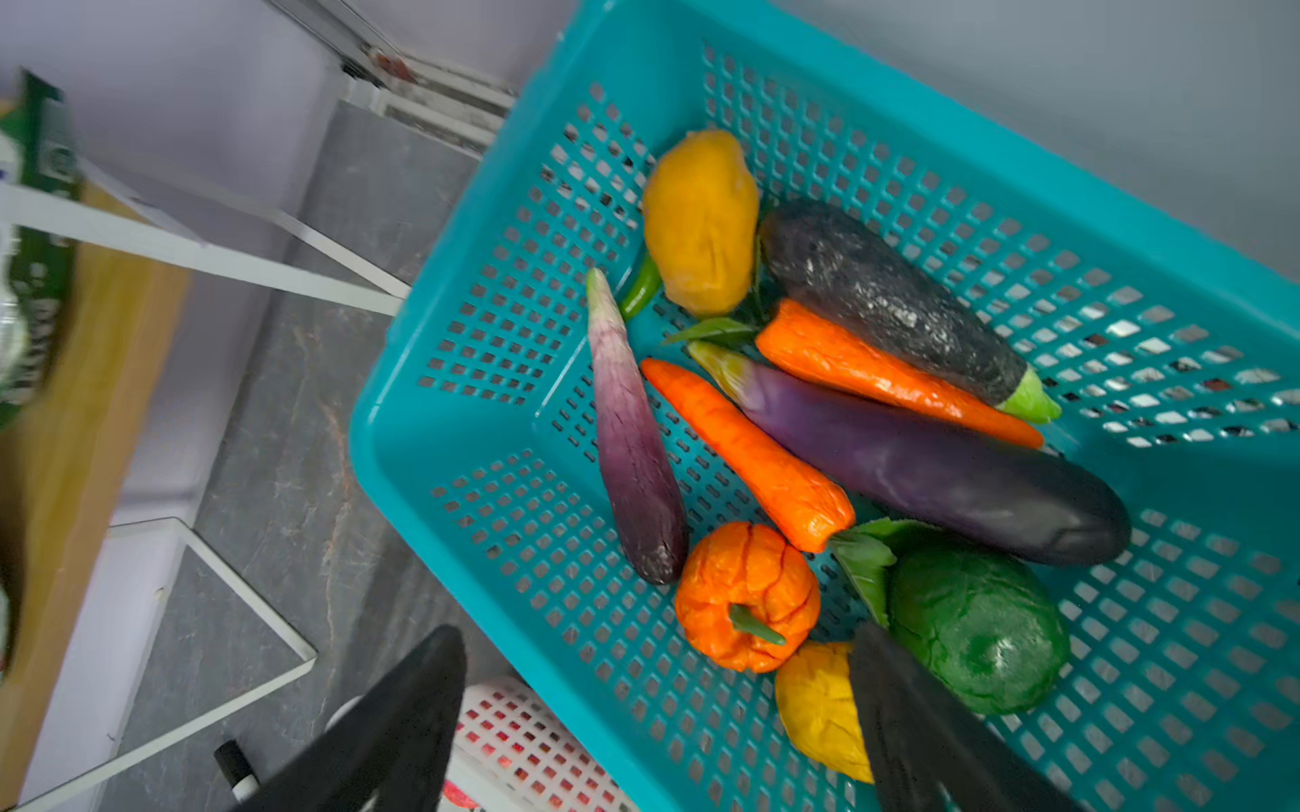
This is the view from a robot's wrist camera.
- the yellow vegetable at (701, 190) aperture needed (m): 0.055
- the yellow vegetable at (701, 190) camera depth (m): 0.215
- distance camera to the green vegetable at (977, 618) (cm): 18.8
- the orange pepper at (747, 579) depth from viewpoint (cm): 21.5
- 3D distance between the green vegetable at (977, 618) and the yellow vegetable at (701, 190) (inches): 8.3
